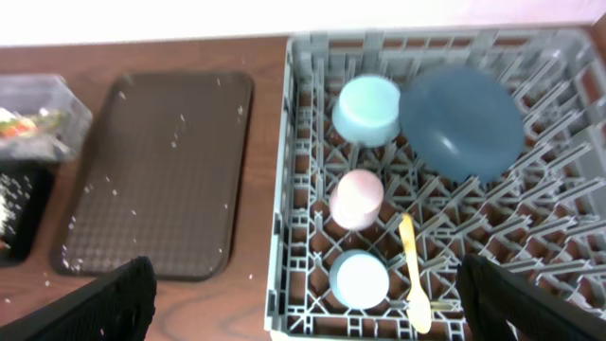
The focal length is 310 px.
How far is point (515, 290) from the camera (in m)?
0.070
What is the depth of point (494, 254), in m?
0.445
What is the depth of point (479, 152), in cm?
41.3
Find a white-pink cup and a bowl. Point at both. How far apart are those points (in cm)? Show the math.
White-pink cup: pixel (356, 197), depth ≈ 37.8 cm
Bowl: pixel (365, 110), depth ≈ 46.4 cm
Offset across the image ≈ 12.7 cm
Depth offset = 46.4 − 37.8 = 8.6 cm
Total distance = √(offset across the image² + depth offset²) = √(12.7² + 8.6²) = 15.3 cm
